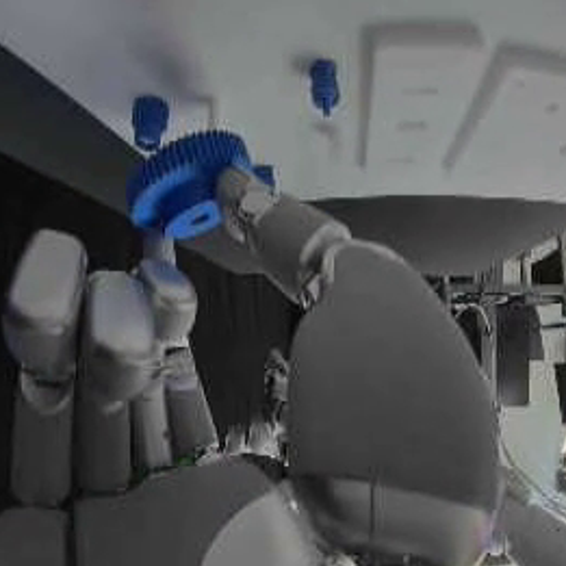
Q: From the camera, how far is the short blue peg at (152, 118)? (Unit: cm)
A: 14
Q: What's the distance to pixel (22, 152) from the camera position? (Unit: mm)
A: 176
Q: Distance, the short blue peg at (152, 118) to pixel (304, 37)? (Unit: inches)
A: 3
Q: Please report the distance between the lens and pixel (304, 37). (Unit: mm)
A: 115
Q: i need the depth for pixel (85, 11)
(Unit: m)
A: 0.08
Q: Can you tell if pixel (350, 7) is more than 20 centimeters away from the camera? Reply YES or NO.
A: NO.
